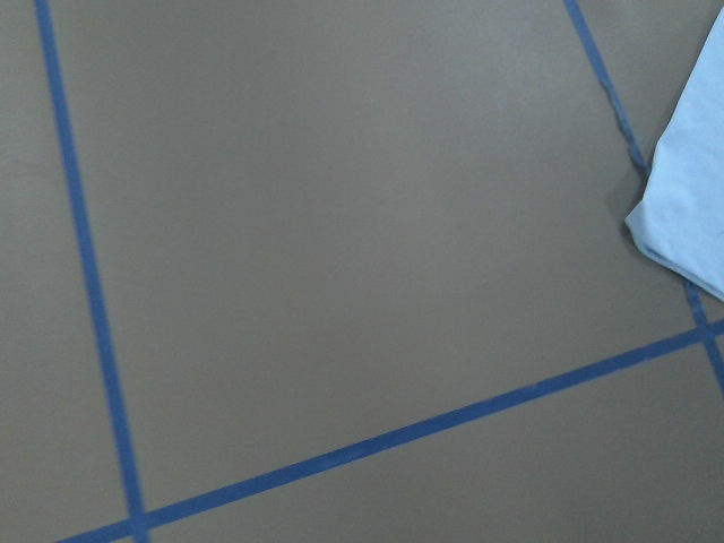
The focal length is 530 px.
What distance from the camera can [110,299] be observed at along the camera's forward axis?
35.5 centimetres

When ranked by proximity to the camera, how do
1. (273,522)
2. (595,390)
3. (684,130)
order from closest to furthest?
(273,522)
(595,390)
(684,130)

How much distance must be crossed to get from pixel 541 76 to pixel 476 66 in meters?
0.051

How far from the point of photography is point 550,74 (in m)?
0.410

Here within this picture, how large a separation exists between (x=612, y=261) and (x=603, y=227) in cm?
2.6

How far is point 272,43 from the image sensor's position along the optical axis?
40.0cm

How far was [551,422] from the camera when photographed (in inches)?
14.12

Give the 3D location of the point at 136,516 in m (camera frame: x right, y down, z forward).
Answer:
(-0.143, 0.153, 0.331)

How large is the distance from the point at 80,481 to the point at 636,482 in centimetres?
36.4

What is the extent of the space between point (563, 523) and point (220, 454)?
230 millimetres

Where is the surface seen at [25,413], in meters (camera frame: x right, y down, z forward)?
(-0.217, 0.090, 0.338)

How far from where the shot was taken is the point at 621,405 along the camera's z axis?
364 mm

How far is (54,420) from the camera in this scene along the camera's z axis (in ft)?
1.110

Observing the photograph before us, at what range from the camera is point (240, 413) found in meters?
0.347

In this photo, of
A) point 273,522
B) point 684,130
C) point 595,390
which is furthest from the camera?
point 684,130

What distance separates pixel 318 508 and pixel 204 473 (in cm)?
7.7

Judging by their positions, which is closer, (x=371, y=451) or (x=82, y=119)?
(x=371, y=451)

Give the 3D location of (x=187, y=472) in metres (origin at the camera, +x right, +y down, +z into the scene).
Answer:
(-0.113, 0.127, 0.338)

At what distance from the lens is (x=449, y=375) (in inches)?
14.19

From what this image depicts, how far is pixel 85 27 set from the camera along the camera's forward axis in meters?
0.393

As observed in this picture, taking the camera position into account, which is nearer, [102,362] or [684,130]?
[102,362]

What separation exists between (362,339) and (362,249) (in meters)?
0.064

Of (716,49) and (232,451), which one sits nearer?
(232,451)
